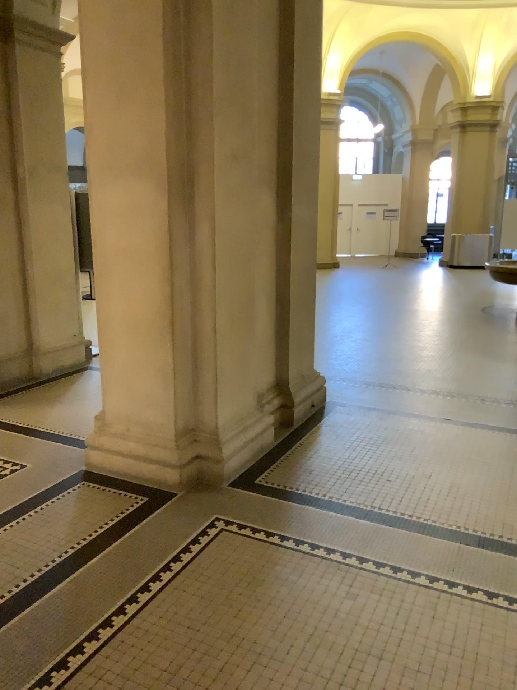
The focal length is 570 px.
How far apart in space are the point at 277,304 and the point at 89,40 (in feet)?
6.95

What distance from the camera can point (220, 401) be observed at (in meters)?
3.48

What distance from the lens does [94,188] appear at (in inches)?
129

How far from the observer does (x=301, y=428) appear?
4242 millimetres

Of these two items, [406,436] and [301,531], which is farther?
[406,436]

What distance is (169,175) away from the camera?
3158mm

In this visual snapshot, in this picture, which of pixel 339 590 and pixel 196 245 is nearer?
pixel 339 590

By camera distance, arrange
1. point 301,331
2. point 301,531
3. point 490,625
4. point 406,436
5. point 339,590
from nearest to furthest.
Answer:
1. point 490,625
2. point 339,590
3. point 301,531
4. point 406,436
5. point 301,331

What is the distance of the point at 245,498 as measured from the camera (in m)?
3.19

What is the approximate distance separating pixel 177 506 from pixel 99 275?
144cm

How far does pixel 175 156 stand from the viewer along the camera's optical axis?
3166mm

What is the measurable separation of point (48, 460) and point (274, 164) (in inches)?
98.8

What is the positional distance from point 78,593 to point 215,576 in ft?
1.89

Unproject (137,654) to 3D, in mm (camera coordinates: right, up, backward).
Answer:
(-431, -1137, -2045)

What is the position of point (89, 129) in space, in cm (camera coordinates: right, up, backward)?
(-95, 117, -322)

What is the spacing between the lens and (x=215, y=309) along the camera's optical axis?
339cm

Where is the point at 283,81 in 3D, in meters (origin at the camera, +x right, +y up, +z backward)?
(0.17, 1.77, -3.94)

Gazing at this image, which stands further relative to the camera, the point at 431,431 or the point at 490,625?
the point at 431,431

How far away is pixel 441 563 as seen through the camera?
259cm

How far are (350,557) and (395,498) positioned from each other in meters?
0.66

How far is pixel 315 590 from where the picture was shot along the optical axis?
2.40 meters

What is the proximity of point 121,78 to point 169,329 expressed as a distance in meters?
1.38

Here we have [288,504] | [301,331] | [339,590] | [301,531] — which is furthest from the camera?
[301,331]
